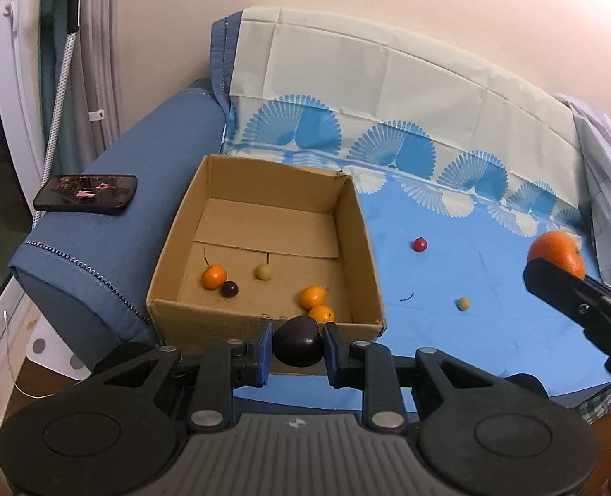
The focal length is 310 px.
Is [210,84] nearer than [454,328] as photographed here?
No

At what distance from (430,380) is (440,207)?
2.630ft

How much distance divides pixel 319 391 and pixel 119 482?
403mm

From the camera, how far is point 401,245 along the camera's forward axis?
0.651 meters

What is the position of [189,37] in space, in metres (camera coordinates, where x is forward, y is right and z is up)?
(0.768, -0.369, 0.680)

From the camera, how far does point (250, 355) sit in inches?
4.13

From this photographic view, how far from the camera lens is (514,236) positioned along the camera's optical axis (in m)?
0.772

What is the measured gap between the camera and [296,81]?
717mm

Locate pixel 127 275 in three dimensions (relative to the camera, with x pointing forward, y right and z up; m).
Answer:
(0.335, -0.219, -0.033)

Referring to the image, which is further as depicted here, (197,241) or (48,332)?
(48,332)

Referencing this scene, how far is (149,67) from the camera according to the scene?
0.829 m

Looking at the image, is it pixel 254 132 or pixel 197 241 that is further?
pixel 254 132

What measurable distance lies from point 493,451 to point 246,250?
1.651 feet

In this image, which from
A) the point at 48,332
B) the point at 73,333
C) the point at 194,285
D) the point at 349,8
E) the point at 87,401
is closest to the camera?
the point at 87,401

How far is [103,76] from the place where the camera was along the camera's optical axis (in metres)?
0.735

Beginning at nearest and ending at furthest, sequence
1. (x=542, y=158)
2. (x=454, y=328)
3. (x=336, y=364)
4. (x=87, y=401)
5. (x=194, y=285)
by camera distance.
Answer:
1. (x=87, y=401)
2. (x=336, y=364)
3. (x=194, y=285)
4. (x=454, y=328)
5. (x=542, y=158)

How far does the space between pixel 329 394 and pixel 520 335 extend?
43.6 centimetres

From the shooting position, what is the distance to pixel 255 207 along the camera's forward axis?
23.94 inches

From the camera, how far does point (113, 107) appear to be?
2.816 ft

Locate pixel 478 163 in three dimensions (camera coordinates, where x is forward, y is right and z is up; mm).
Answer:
(827, 539, 267)

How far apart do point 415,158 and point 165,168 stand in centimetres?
67.6

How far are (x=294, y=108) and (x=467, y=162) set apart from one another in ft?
1.788

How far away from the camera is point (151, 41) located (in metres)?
0.763
